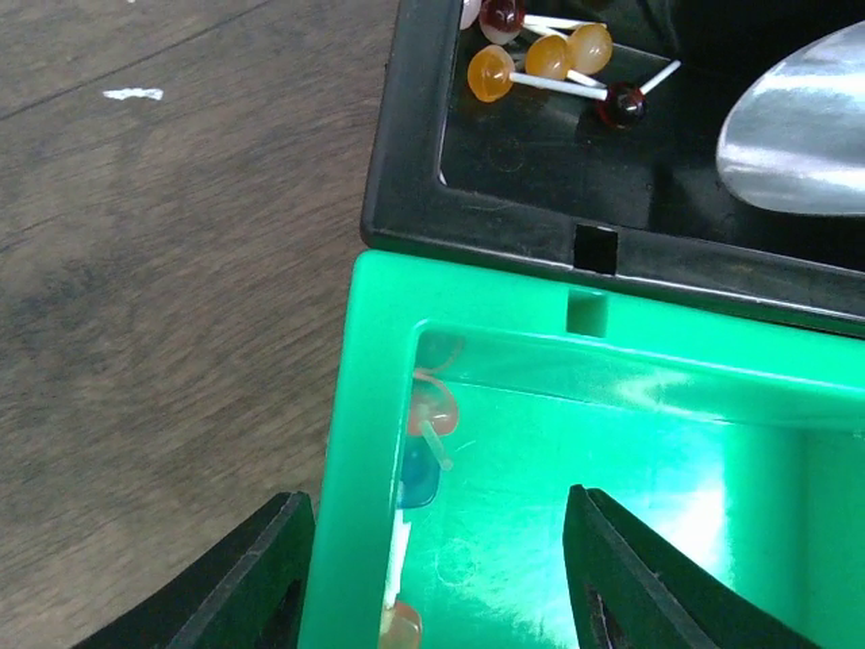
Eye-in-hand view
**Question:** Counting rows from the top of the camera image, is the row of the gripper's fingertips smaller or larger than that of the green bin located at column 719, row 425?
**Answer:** larger

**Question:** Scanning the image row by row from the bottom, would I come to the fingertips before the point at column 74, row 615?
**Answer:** no

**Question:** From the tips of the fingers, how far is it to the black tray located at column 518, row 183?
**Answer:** 0.108 m

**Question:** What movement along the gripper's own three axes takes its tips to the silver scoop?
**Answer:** right 0.100 m, up 0.057 m, forward 0.086 m

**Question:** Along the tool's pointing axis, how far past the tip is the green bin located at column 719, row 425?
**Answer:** 0.056 m

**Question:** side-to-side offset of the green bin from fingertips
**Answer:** right 0.082 m

